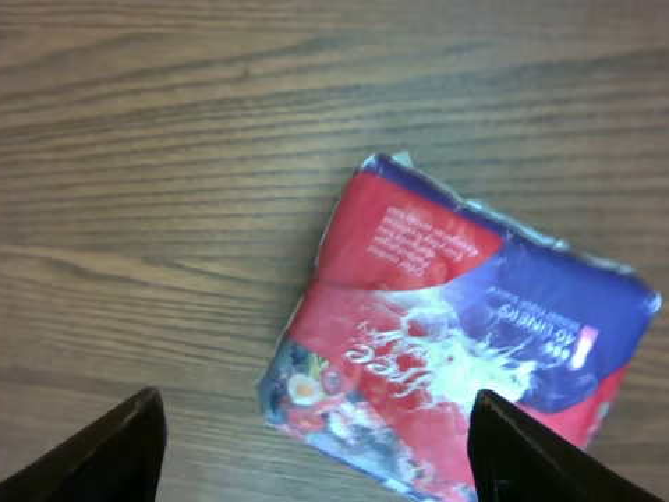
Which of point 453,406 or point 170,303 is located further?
point 170,303

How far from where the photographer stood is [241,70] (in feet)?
0.762

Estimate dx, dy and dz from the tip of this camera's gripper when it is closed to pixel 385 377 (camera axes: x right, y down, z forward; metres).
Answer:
(0.024, 0.016, 0.087)

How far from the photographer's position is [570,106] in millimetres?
224

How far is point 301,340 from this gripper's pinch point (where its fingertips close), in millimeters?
91

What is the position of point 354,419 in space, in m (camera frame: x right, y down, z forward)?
(0.008, 0.068, 0.185)

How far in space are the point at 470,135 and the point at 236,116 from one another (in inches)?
4.73

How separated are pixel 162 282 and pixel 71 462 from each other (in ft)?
0.633

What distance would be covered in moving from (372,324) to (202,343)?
0.113 metres

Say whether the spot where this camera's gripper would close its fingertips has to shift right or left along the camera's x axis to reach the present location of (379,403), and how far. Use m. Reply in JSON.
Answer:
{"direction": "right", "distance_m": 0.022}

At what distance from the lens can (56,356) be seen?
25.4 cm

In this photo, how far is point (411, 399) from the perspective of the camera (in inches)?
7.16

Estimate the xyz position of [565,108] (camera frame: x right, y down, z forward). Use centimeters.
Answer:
(11.2, -7.0, 22.4)

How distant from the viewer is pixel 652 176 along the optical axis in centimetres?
22.4

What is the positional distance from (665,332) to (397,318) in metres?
0.149

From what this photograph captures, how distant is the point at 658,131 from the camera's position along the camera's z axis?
0.222 metres

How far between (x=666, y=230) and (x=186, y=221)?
243 millimetres

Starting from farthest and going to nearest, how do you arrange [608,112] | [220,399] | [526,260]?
[220,399] → [608,112] → [526,260]

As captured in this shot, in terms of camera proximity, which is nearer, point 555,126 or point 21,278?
point 555,126

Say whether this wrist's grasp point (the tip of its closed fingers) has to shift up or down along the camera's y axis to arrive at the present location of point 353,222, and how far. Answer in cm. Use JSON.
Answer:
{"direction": "up", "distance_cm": 4.6}

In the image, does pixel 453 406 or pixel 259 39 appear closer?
pixel 453 406

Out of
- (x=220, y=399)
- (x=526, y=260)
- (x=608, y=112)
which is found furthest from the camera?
(x=220, y=399)

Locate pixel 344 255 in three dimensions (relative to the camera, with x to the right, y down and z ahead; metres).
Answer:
(0.004, 0.002, 0.181)

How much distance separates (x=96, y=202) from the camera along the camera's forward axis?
244mm

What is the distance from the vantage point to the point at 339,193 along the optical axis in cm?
23.5

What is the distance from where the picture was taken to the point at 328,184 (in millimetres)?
235

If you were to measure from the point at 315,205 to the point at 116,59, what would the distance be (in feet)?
0.438
